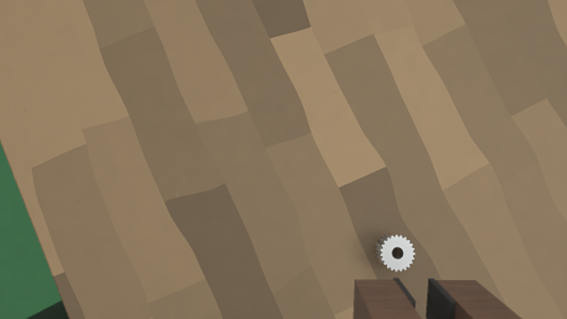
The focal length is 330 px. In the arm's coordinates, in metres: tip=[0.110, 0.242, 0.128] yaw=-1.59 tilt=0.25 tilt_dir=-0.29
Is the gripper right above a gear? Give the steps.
Gear: pixel (400, 254)
Spot straight below the gripper: (322, 241)
Offset right in the image ≈ 0.062 m
Offset up in the image ≈ -0.009 m
Image right, in the arm's axes = (cos(yaw), sin(yaw)) = (cos(-1.59), sin(-1.59)) = (-0.019, -1.000)
Image up, in the arm's axes = (-sin(yaw), cos(yaw)) = (1.000, -0.019)
Move = offset right * image right + offset up * image up = 0.062 * (-0.019, -1.000) + (-0.009) * (1.000, -0.019) = (-0.010, -0.062) m
Goal = tip + move = (0.110, 0.242) + (-0.010, -0.062) = (0.100, 0.180) m
Distance to move = sqrt((-0.010)^2 + (-0.062)^2) = 0.063 m
Lined up (within 0.02 m)? 0.063 >= 0.02, so no
